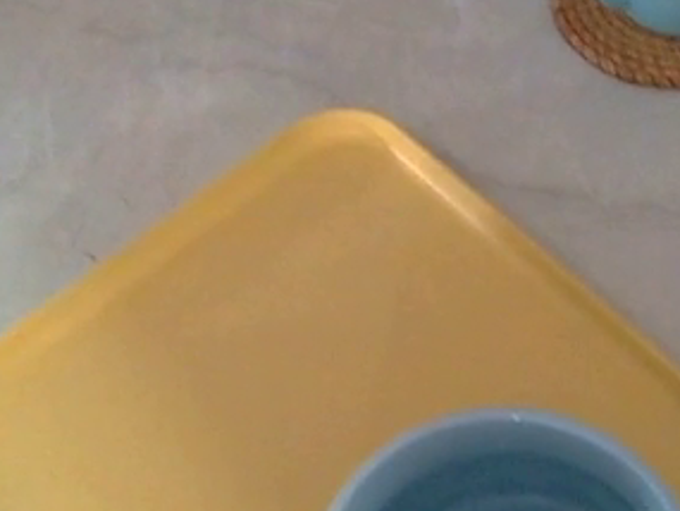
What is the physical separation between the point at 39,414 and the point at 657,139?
0.852 ft

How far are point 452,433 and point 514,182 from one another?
0.535ft

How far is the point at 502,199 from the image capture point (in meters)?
0.366

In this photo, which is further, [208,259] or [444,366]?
[208,259]

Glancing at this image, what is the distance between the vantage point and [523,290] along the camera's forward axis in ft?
1.110

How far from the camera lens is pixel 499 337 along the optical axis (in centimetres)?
33.1

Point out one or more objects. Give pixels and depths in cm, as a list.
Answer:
- yellow tray (77, 459): 34.1 cm

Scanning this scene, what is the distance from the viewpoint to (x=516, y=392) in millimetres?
318

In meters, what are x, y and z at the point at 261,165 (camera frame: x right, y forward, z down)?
(-0.031, 0.390, -0.036)

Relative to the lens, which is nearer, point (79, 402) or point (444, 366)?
point (444, 366)

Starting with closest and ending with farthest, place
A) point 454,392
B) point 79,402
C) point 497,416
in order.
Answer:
1. point 497,416
2. point 454,392
3. point 79,402

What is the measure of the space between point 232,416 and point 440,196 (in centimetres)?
11.6

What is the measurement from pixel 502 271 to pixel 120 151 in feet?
0.592

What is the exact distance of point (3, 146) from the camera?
1.433 ft

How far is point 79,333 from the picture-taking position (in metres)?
0.370

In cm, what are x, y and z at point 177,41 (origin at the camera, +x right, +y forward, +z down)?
(-7.4, 45.1, -9.9)

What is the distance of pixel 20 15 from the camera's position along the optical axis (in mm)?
484

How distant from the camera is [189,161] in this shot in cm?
41.0
